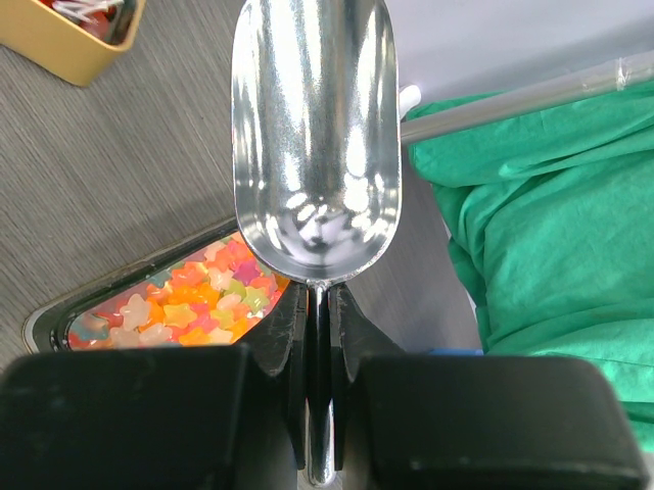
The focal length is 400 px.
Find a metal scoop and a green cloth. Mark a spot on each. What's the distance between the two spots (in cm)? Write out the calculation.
Metal scoop: pixel (317, 125), depth ≈ 14.0 cm
Green cloth: pixel (544, 193), depth ≈ 38.3 cm
Gap across the image ≈ 21.2 cm
Depth gap = 38.3 - 14.0 = 24.3 cm
Straight-line distance = √(gap across the image² + depth gap²) = √(21.2² + 24.3²) = 32.2 cm
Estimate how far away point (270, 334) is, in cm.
9.3
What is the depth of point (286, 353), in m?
0.081
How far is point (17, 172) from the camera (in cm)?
21.0
